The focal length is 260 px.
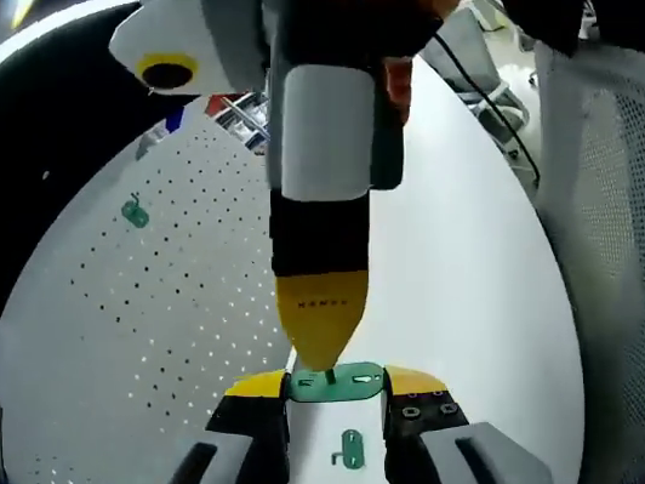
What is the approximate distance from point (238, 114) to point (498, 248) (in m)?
3.822

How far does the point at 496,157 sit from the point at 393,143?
1.089ft

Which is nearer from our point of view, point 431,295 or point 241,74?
point 241,74

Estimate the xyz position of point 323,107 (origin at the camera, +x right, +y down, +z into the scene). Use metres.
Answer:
(0.000, -0.028, 0.049)

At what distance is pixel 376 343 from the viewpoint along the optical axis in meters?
0.276

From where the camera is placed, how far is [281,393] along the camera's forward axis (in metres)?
0.081

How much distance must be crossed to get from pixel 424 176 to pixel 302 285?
15.93 inches

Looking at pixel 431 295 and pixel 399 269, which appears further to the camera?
pixel 399 269

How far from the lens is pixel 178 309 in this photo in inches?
11.24

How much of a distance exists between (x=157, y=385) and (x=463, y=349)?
33.8cm

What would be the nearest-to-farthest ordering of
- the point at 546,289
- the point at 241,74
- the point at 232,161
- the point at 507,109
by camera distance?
1. the point at 241,74
2. the point at 546,289
3. the point at 232,161
4. the point at 507,109

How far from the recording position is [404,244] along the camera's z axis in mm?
348

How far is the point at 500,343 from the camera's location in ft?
0.546

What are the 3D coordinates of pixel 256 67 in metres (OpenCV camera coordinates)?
(-0.028, -0.073, 0.087)

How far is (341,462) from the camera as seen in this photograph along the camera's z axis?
194 mm

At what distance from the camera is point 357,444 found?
0.193 m

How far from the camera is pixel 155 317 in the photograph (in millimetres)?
260

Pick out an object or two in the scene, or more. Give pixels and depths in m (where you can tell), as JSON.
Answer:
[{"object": "green mounting plate", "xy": [357, 385], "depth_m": 0.099}, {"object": "white table", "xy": [474, 305], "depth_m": 0.210}, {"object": "spare green hook", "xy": [350, 449], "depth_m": 0.186}, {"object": "white pegboard", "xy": [147, 351], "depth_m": 0.236}, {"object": "mesh chair", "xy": [632, 255]}, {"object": "short green stem", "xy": [331, 376], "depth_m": 0.101}]
